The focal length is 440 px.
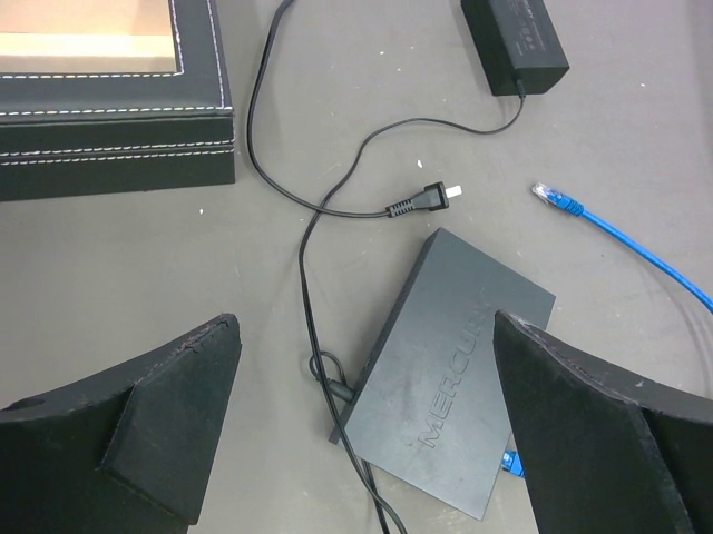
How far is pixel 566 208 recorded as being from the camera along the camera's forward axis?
357 millimetres

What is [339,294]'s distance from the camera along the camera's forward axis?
0.978 ft

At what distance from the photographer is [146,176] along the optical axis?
0.881ft

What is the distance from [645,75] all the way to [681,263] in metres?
0.205

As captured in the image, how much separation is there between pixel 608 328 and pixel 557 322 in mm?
47

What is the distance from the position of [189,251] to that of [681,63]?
0.531 metres

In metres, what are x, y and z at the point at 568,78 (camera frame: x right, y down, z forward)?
(0.198, -0.182, 0.414)

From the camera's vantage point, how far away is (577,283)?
1.143 ft

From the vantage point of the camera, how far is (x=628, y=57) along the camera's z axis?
44.5 centimetres

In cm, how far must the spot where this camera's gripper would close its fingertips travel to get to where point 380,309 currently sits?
15.3

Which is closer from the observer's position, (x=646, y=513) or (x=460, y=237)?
(x=646, y=513)

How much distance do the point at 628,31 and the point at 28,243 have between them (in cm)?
57.4

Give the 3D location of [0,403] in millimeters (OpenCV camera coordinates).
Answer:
(-197, 74, 234)

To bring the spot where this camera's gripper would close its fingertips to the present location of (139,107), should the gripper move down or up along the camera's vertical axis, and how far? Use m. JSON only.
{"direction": "up", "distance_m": 0.101}

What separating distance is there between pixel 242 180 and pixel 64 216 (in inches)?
4.41

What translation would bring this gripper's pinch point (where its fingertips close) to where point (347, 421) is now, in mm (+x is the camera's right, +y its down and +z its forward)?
(-10, 70, 102)

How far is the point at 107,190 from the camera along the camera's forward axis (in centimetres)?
27.5

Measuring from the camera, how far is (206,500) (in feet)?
0.802

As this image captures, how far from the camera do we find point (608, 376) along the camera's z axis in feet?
0.290

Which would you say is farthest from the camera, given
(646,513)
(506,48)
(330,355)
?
(506,48)

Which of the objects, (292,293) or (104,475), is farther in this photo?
(292,293)

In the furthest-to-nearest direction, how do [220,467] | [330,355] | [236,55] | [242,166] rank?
[236,55] → [242,166] → [330,355] → [220,467]

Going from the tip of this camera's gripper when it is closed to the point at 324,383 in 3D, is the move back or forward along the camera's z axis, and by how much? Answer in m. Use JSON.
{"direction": "forward", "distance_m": 0.097}

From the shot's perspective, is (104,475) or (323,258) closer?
(104,475)

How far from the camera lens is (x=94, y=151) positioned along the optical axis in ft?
0.775

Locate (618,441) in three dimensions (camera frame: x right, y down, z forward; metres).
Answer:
(0.044, 0.030, 0.074)

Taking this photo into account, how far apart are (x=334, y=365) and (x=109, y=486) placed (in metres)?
0.211
